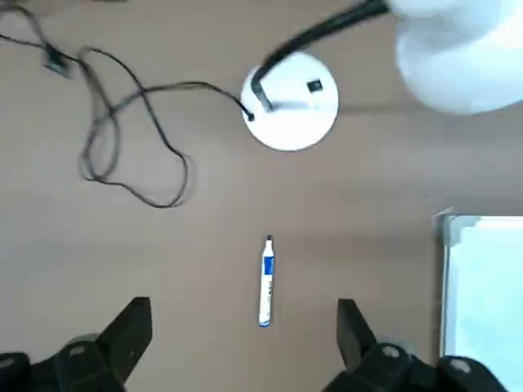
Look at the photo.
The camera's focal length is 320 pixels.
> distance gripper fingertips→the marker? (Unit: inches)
12.4 in
